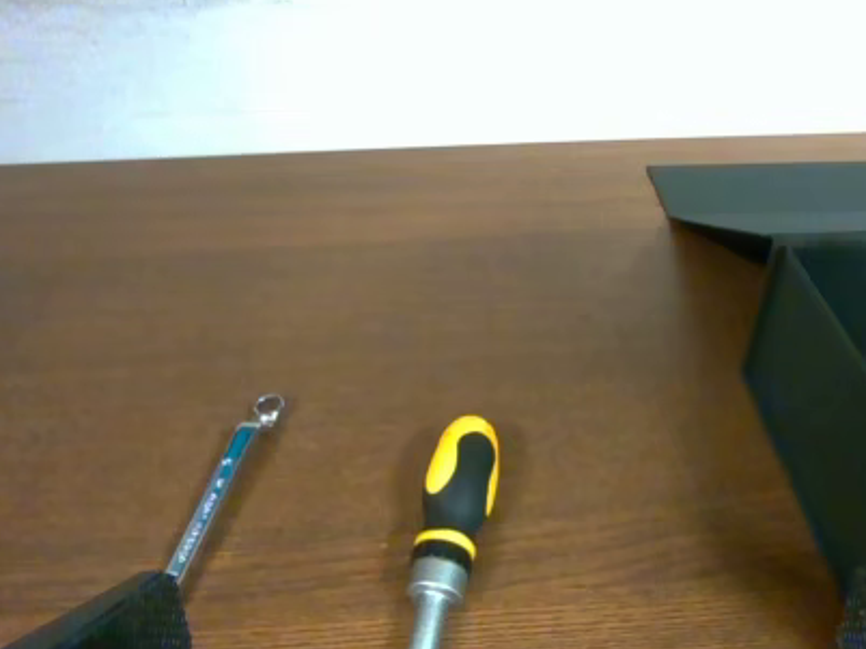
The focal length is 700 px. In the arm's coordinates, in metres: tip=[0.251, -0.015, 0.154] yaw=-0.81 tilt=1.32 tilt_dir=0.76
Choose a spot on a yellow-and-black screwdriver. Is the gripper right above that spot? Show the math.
Yellow-and-black screwdriver: pixel (462, 475)
Spot straight below the gripper: below the image
Error right in the image ≈ -0.022 m
Error up in the image ≈ 0.137 m
Image right, in the arm's axes = (cos(yaw), sin(yaw)) = (cos(-0.81), sin(-0.81)) = (0.689, -0.724)
Image up, in the arm's axes = (-sin(yaw), cos(yaw)) = (0.724, 0.689)
Move = error right · image right + error up · image up = -0.022 · (0.689, -0.724) + 0.137 · (0.724, 0.689) = (0.084, 0.110) m
Target = tip + move = (0.251, -0.015) + (0.084, 0.110) = (0.335, 0.095) m
Length of the move = √(0.084² + 0.110²) = 0.138 m
Lined up (within 0.02 m)? 0.138 ≥ 0.02, so no
